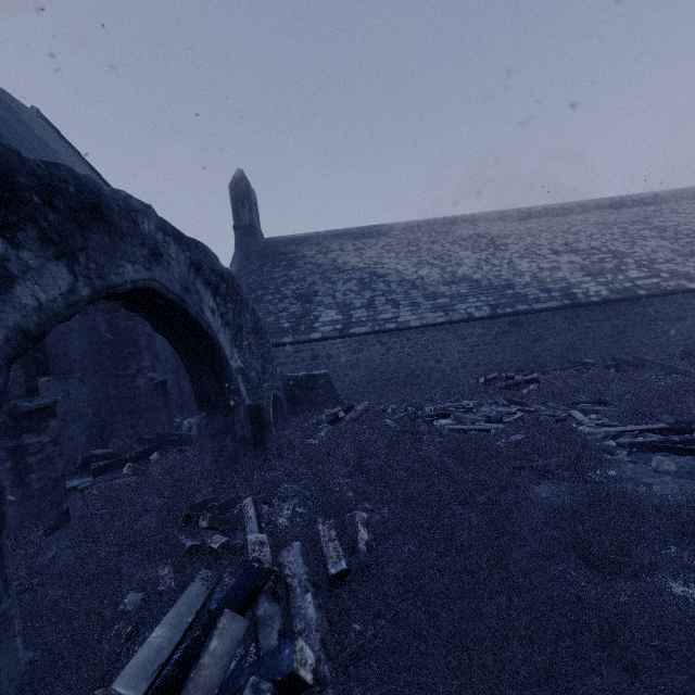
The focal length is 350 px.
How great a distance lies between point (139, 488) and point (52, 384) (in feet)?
12.6

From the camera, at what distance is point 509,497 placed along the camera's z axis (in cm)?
443

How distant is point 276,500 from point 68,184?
16.8 feet

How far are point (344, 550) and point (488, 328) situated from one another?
1233 centimetres

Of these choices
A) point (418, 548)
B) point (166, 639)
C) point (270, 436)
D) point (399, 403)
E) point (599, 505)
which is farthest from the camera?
point (399, 403)

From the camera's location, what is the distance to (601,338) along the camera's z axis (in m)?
14.4

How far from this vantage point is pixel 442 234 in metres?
19.4

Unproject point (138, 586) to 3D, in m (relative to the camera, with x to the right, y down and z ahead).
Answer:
(-2.11, 2.41, 3.50)

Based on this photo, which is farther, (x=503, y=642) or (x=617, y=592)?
(x=617, y=592)

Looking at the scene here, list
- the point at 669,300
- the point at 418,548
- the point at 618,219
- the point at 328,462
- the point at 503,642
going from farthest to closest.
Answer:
1. the point at 618,219
2. the point at 669,300
3. the point at 328,462
4. the point at 418,548
5. the point at 503,642

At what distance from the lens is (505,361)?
47.0 ft

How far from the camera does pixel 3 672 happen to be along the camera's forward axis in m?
2.44

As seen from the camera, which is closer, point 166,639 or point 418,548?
point 166,639

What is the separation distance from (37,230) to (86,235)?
1.92 feet

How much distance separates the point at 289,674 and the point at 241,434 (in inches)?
212

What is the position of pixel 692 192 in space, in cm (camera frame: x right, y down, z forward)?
(2068, -928, 2084)

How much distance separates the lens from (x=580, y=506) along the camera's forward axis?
13.1 ft

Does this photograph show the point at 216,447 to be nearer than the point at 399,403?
Yes

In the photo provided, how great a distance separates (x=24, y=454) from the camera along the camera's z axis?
5668mm

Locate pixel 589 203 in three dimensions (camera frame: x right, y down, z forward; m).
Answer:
(14.43, -8.59, 20.75)

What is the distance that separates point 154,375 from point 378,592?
928cm

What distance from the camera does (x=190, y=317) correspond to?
5.76 meters

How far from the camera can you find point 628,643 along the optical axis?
240cm
